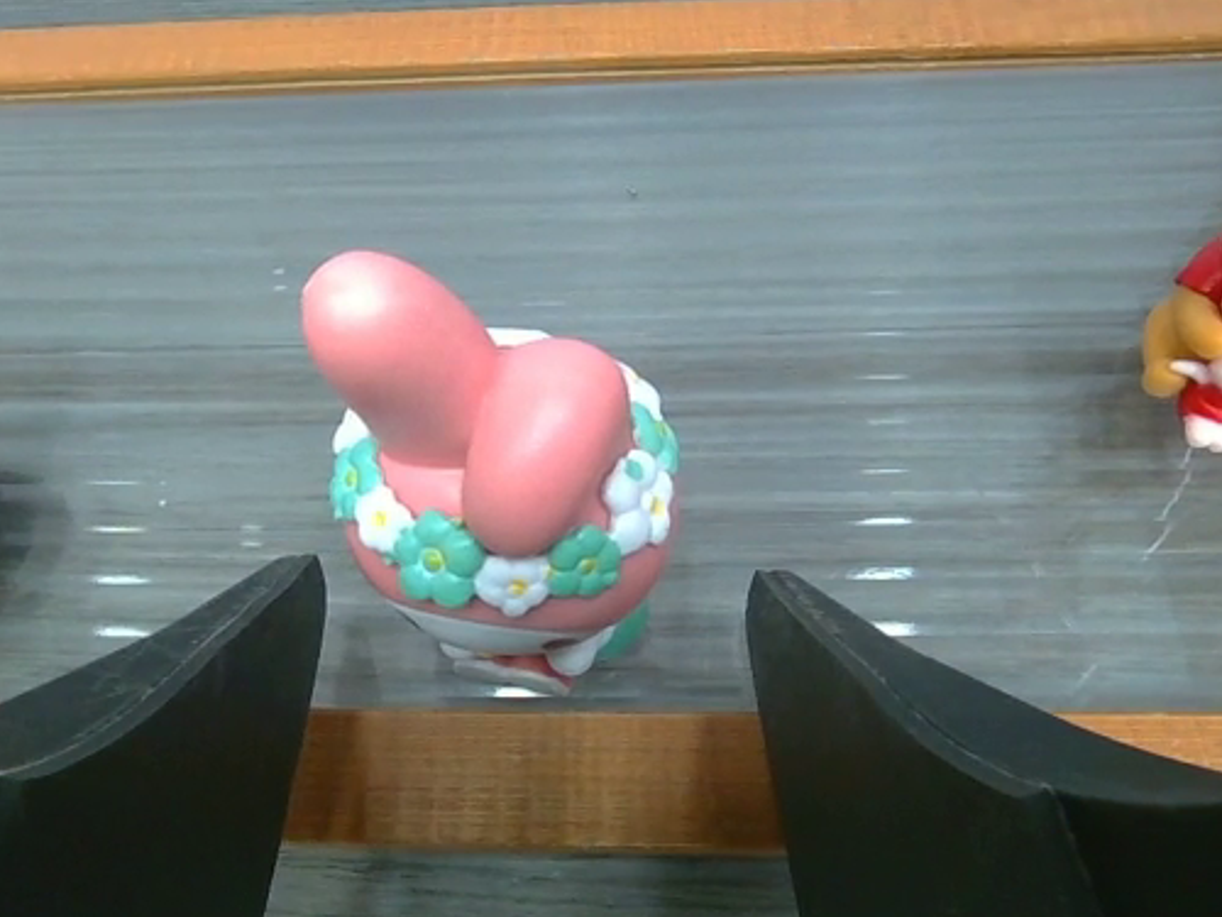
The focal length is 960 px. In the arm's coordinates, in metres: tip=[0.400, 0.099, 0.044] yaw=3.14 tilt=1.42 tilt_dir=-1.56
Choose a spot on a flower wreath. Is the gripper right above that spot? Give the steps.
Flower wreath: pixel (438, 558)
Where the gripper would land: (528, 596)
Offset right in the picture ≈ -0.007 m
Offset up in the picture ≈ -0.013 m, after correcting for the viewing angle (in raw pixels, the point is above the landing spot)
Picture right, in the arm's axes = (cos(yaw), sin(yaw)) = (cos(3.14), sin(3.14)) = (-1.000, 0.002)
Picture up, in the arm's axes = (-sin(yaw), cos(yaw)) = (-0.002, -1.000)
Move = offset right × picture right + offset up × picture up = -0.007 × (-1.000, 0.002) + (-0.013) × (-0.002, -1.000) = (0.007, 0.013) m
New position = tip + move = (0.400, 0.099) + (0.007, 0.013) = (0.407, 0.112) m
Length of the move = √(0.007² + 0.013²) = 0.015 m
Lined up (within 0.02 m)? 0.015 < 0.02, so yes
